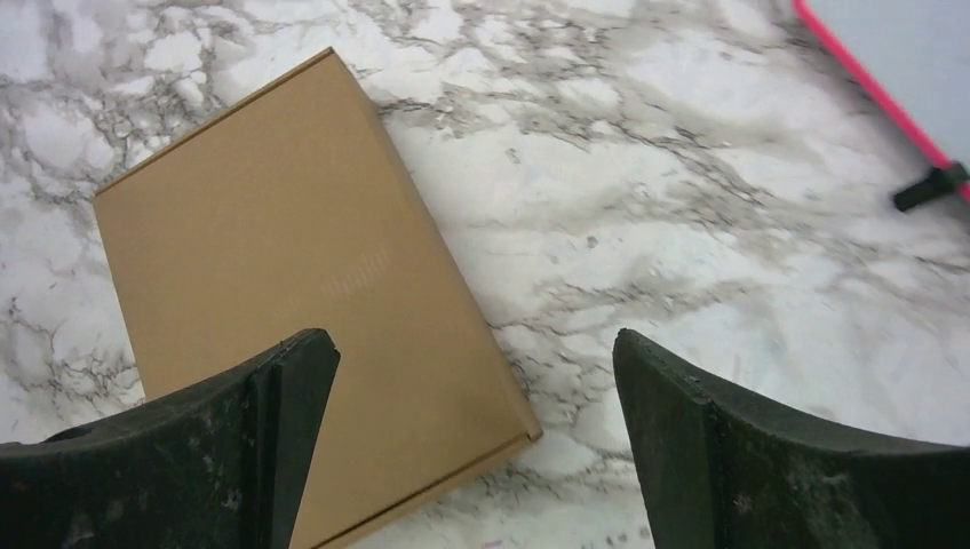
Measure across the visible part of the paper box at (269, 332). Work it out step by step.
Physical size ≈ 18.6 cm
Edges: (147, 398), (443, 240)
Apparent size = √((443 − 147)² + (398 − 240)²) = 336 px
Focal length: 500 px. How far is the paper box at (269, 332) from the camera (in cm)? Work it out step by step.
Depth = focal length × physical size / apparent size = 500 × 18.6 / 336 = 27.7 cm
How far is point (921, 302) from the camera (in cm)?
26.6
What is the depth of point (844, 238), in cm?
28.1
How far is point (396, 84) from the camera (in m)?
0.363
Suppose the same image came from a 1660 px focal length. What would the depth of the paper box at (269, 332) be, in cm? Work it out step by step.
Depth = focal length × physical size / apparent size = 1660 × 18.6 / 336 = 91.9 cm
